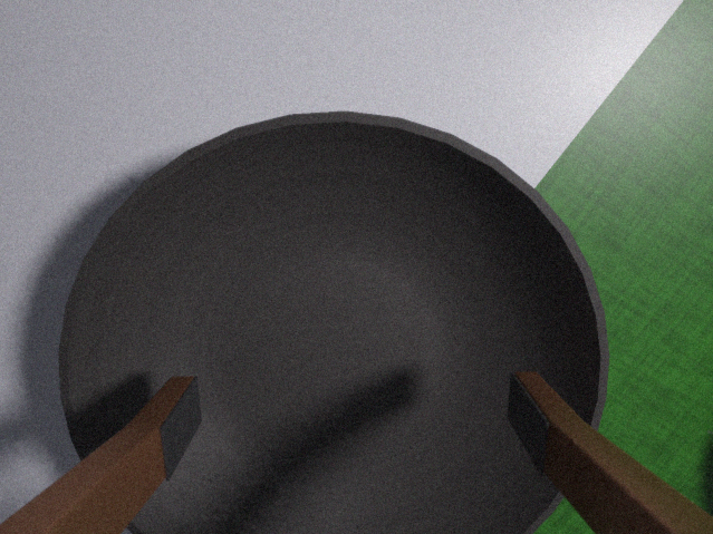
camera range to point (521, 16) (cm) = 16.5
camera range to point (184, 258) (cm) = 16.5
camera range to the bowl at pixel (336, 330) (cm) = 18.6
camera range to point (369, 211) (cm) = 17.0
camera range to point (446, 414) (cm) = 19.6
camera range to point (320, 349) (cm) = 18.8
depth reading for point (566, 194) (cm) = 18.1
